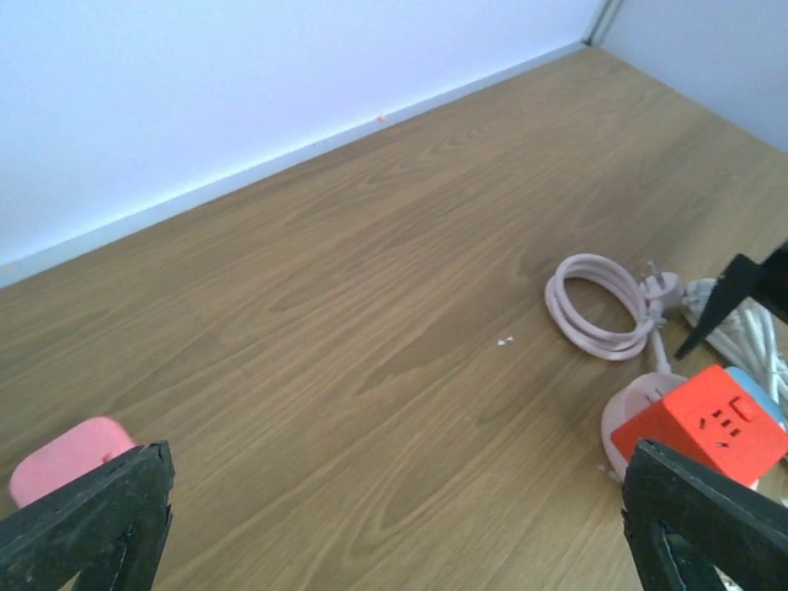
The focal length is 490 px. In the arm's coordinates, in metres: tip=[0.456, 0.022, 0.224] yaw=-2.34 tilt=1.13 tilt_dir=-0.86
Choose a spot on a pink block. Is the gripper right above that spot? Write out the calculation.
Pink block: pixel (68, 456)
Going straight down, the gripper lands: below the picture
Error right in the picture ~ -0.146 m
Error up in the picture ~ 0.065 m
Picture right, in the arm's axes = (cos(yaw), sin(yaw)) = (cos(-2.34), sin(-2.34)) = (-0.696, -0.718)
Picture up, in the arm's axes = (-sin(yaw), cos(yaw)) = (0.718, -0.696)
Move = error right * picture right + error up * picture up = -0.146 * (-0.696, -0.718) + 0.065 * (0.718, -0.696) = (0.148, 0.060) m
Goal = tip + move = (0.456, 0.022) + (0.148, 0.060) = (0.604, 0.082) m
Length of the move = sqrt(0.148**2 + 0.060**2) = 0.160 m
Lined up (within 0.02 m)? 0.160 >= 0.02, so no
